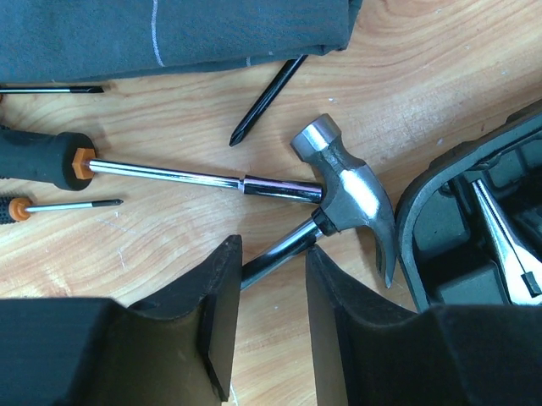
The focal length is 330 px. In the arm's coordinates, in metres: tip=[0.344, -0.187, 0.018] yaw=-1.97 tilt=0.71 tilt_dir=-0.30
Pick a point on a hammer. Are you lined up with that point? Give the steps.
Hammer: pixel (349, 193)
Where the gripper would land if lowered vertically: (274, 247)
Offset right in the image ≈ 0.030 m
Offset up in the image ≈ 0.028 m
Image right, in the arm's axes = (cos(yaw), sin(yaw)) = (cos(-1.97), sin(-1.97)) = (-0.389, -0.921)
Image up, in the arm's axes = (-sin(yaw), cos(yaw)) = (0.921, -0.389)
Move = offset right · image right + offset up · image up = 0.030 · (-0.389, -0.921) + 0.028 · (0.921, -0.389) = (0.014, -0.039) m
New position = tip + move = (0.344, -0.187) + (0.014, -0.039) = (0.358, -0.226) m
Distance to move = √(0.014² + (-0.039)²) = 0.041 m
Lined up (within 0.02 m)? 0.041 ≥ 0.02, so no
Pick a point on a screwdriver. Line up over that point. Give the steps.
Screwdriver: pixel (162, 172)
Where the gripper would land if lowered vertically: (274, 247)
Offset right in the image ≈ -0.050 m
Offset up in the image ≈ 0.033 m
Image right, in the arm's axes = (cos(yaw), sin(yaw)) = (cos(-1.97), sin(-1.97)) = (-0.389, -0.921)
Image up, in the arm's axes = (-sin(yaw), cos(yaw)) = (0.921, -0.389)
Move = offset right · image right + offset up · image up = -0.050 · (-0.389, -0.921) + 0.033 · (0.921, -0.389) = (0.050, 0.033) m
New position = tip + move = (0.344, -0.187) + (0.050, 0.033) = (0.394, -0.154) m
Distance to move = √(0.050² + 0.033²) = 0.060 m
Lined up before moving (within 0.02 m)? 0.060 ≥ 0.02, so no
